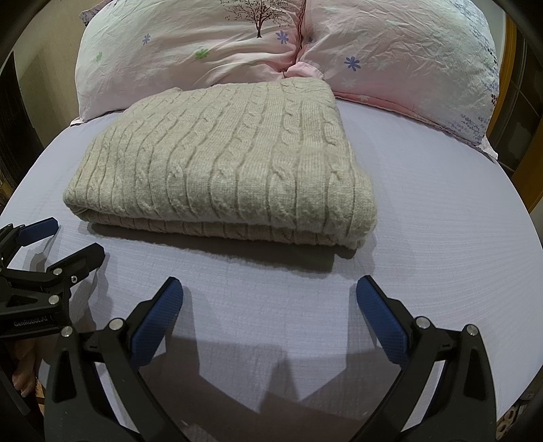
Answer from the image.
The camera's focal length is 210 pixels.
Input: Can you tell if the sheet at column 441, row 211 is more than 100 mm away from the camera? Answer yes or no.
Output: Yes.
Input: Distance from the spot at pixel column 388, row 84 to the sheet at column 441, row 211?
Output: Roughly 228 mm.
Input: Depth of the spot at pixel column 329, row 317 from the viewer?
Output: Roughly 103 mm.
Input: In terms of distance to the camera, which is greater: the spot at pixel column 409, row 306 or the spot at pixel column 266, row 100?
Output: The spot at pixel column 266, row 100.
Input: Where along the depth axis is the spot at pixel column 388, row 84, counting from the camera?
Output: Roughly 239 mm.
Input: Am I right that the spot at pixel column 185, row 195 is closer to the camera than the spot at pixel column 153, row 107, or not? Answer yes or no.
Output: Yes.
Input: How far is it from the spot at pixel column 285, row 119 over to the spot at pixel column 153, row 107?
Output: Roughly 121 mm.
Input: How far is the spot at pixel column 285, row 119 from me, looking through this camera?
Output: Roughly 123 mm.
